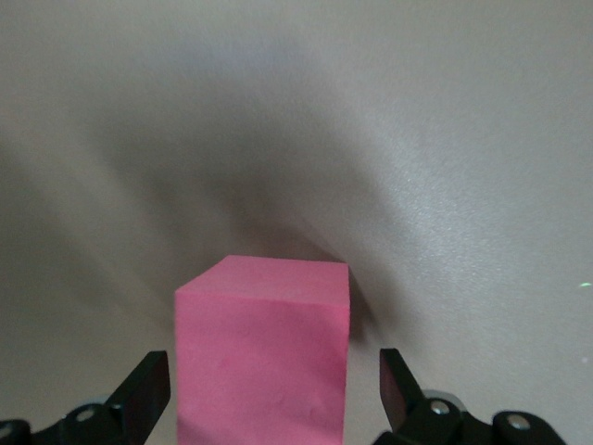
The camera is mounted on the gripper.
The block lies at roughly 11.2 cm from the camera.
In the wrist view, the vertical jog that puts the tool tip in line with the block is 3.4 cm up.
